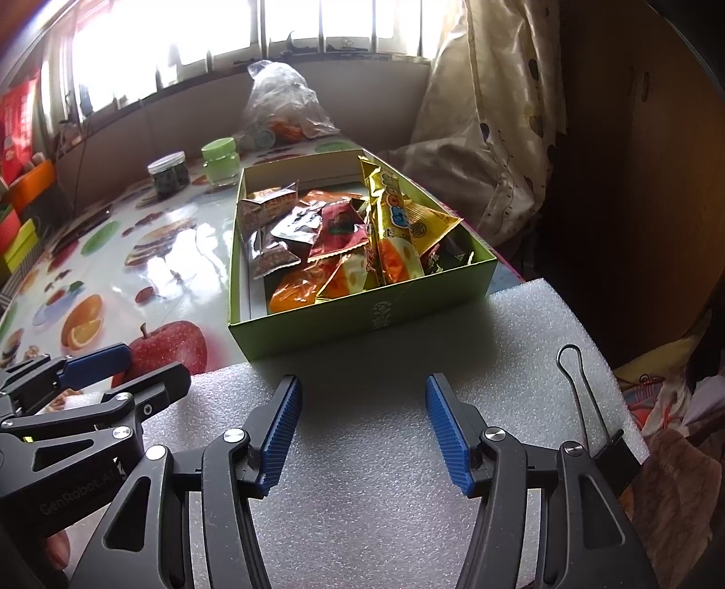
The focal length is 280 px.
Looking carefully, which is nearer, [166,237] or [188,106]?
[166,237]

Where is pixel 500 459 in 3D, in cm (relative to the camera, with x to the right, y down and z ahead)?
(3.8, 4.1, 6.2)

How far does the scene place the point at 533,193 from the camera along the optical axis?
1.568 feet

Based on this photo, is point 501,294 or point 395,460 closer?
point 395,460

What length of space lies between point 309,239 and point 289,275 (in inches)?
1.19

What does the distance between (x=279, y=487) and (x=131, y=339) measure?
0.511 feet

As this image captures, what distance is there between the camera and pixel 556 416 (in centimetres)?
10.6

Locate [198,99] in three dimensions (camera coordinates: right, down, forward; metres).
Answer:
(-0.393, -0.504, 0.443)

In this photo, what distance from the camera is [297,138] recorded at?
49.6 centimetres

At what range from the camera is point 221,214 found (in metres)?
0.27

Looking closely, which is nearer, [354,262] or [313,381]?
[313,381]

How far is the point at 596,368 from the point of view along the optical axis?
119 millimetres

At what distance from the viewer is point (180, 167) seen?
0.35 m

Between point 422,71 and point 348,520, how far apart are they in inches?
34.74

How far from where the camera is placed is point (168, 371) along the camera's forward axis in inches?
4.16

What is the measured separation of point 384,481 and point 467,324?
0.10 m

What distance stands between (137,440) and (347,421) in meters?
0.09

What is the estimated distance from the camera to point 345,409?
119 millimetres

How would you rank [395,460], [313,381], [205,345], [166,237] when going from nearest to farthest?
[395,460] < [313,381] < [205,345] < [166,237]

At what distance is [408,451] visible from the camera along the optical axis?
0.344ft

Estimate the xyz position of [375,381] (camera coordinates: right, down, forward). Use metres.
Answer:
(0.007, 0.034, 0.129)

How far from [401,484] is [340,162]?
323 millimetres

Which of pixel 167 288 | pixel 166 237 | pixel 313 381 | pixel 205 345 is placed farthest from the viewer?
pixel 166 237
